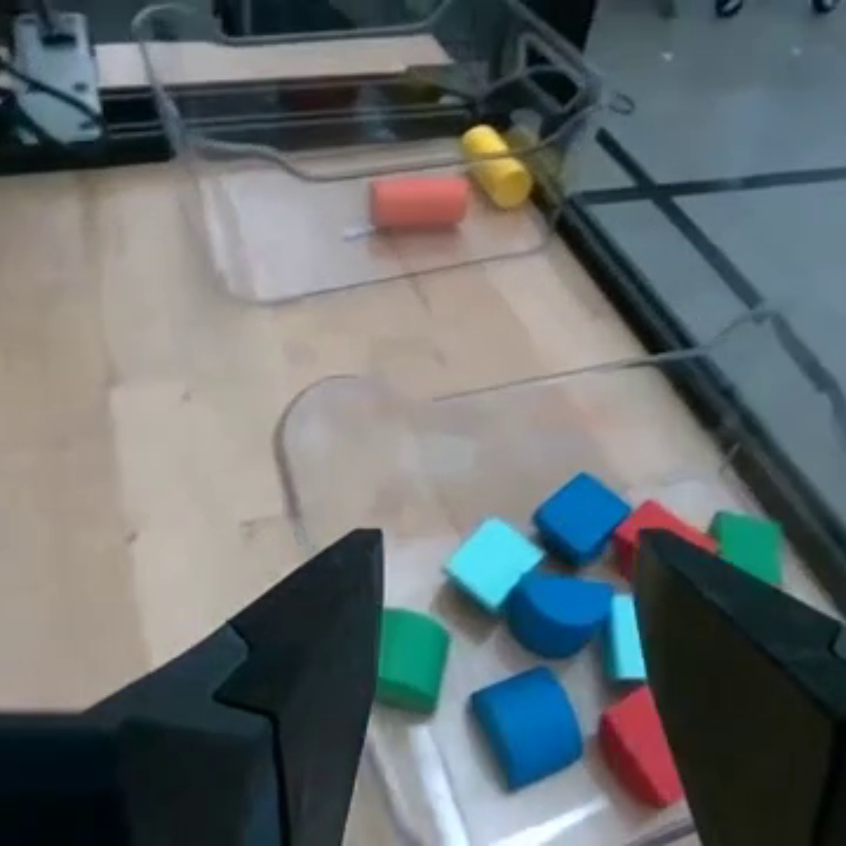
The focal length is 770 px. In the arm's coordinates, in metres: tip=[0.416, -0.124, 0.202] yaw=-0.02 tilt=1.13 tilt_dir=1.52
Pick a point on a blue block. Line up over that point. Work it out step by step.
Blue block: pixel (522, 713)
Going straight down, the gripper lands: below the image
Error right in the image ≈ 0.035 m
Error up in the image ≈ 0.059 m
Image right, in the arm's axes = (cos(yaw), sin(yaw)) = (cos(-0.02), sin(-0.02)) = (1.000, -0.020)
Image up, in the arm's axes = (-sin(yaw), cos(yaw)) = (0.020, 1.000)
Move = error right × image right + error up × image up = 0.035 × (1.000, -0.020) + 0.059 × (0.020, 1.000) = (0.036, 0.058) m
Target = tip + move = (0.416, -0.124) + (0.036, 0.058) = (0.452, -0.066) m
Length of the move = √(0.036² + 0.058²) = 0.068 m
Lined up before the move (within 0.02 m)? 0.068 ≥ 0.02, so no
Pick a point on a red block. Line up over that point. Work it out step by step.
Red block: pixel (633, 741)
Going straight down, the gripper lands: below the image
Error right in the image ≈ 0.075 m
Error up in the image ≈ 0.051 m
Image right, in the arm's axes = (cos(yaw), sin(yaw)) = (cos(-0.02), sin(-0.02)) = (1.000, -0.020)
Image up, in the arm's axes = (-sin(yaw), cos(yaw)) = (0.020, 1.000)
Move = error right × image right + error up × image up = 0.075 × (1.000, -0.020) + 0.051 × (0.020, 1.000) = (0.076, 0.049) m
Target = tip + move = (0.416, -0.124) + (0.076, 0.049) = (0.492, -0.075) m
Length of the move = √(0.076² + 0.049²) = 0.090 m
Lined up before the move (within 0.02 m)? 0.090 ≥ 0.02, so no
